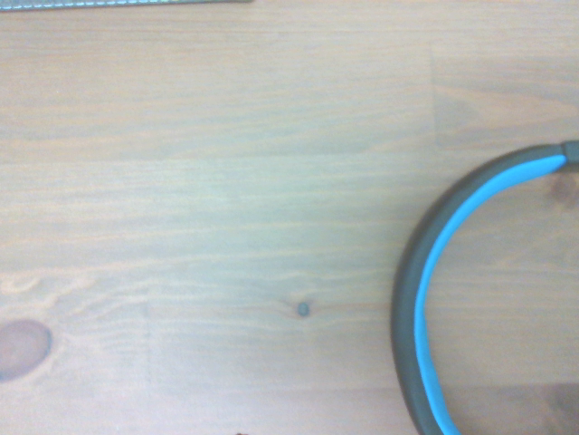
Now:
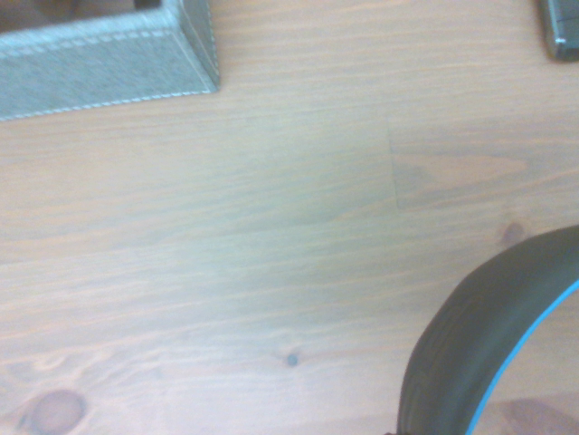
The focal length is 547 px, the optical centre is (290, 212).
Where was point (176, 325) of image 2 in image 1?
[174, 255]
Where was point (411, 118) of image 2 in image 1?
[459, 50]
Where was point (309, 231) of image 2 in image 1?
[337, 162]
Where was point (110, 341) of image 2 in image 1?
[94, 266]
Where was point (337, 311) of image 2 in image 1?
[361, 255]
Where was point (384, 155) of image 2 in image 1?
[427, 87]
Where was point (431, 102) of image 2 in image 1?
[483, 36]
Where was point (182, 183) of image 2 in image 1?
[198, 95]
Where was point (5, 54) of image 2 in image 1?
out of view
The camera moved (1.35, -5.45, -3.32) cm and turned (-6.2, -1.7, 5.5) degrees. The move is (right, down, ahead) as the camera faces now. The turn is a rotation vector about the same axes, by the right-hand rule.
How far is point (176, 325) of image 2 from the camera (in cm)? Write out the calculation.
Same point in image 1: (174, 255)
Lens distortion: small
With the camera's turn undone = (174, 255) rotated by (6.2, 1.7, -5.5) degrees = (193, 206)
Shift in y = 206 - 325 = -119 px
Pixels from centre = 206 - 212 = -6 px
Depth = (focal length × move down - pixels from centre × move ahead) / shift = (547 × (-5.45) - (-6) × (-3.32)) / (-119) = (-2981.15 - 19.92) / (-119) = -3001.07 / (-119) = 25.2 cm
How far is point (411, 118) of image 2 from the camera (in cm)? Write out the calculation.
Same point in image 1: (459, 50)
Lens distortion: small
With the camera's turn undone = (459, 50) rotated by (6.2, 1.7, -5.5) degrees = (464, -36)
Shift in y = -36 - 118 = -154 px
Pixels from centre = -36 - 212 = -248 px
Depth = (focal length × move down - pixels from centre × move ahead) / shift = (547 × (-5.45) - (-248) × (-3.32)) / (-154) = (-2981.15 - 823.36) / (-154) = -3804.51 / (-154) = 24.7 cm
